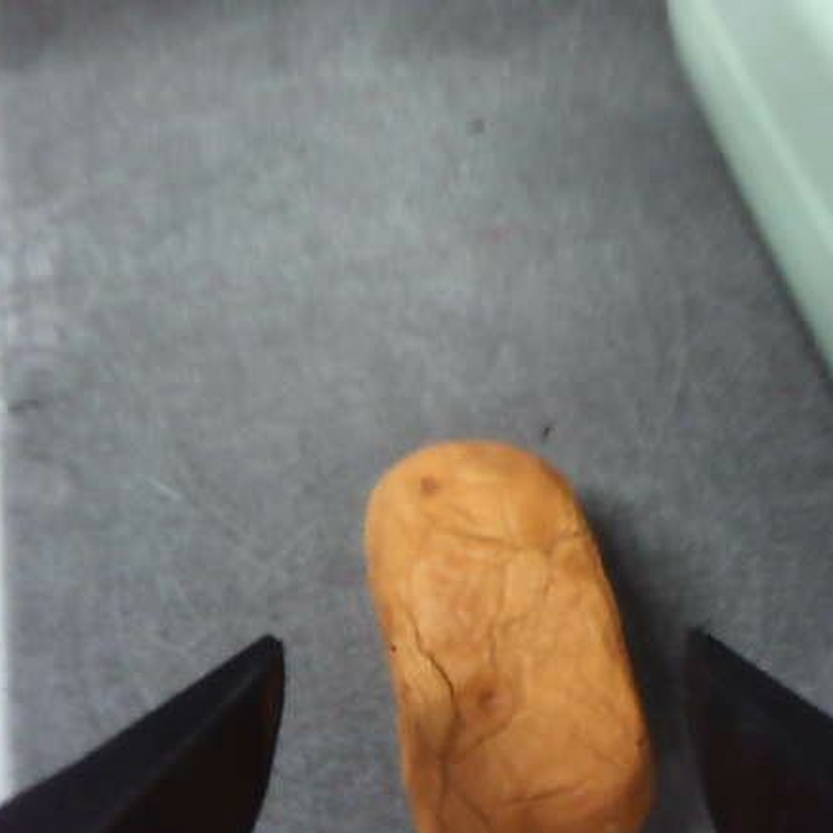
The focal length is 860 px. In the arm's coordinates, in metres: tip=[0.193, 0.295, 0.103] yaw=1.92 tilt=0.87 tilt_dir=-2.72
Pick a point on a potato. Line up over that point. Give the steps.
Potato: at (528, 765)
Spot straight below the gripper: (500, 712)
Error right in the picture ≈ 0.005 m
Error up in the picture ≈ -0.008 m
Picture right, in the arm's axes = (cos(yaw), sin(yaw)) = (cos(1.92), sin(1.92)) = (-0.342, 0.940)
Picture up, in the arm's axes = (-sin(yaw), cos(yaw)) = (-0.940, -0.342)
Move = error right × picture right + error up × picture up = 0.005 × (-0.342, 0.940) + (-0.008) × (-0.940, -0.342) = (0.006, 0.007) m
Goal = tip + move = (0.193, 0.295) + (0.006, 0.007) = (0.199, 0.302) m
Length of the move = √(0.006² + 0.007²) = 0.009 m
Lined up to begin with (within 0.02 m)? 0.009 < 0.02, so yes
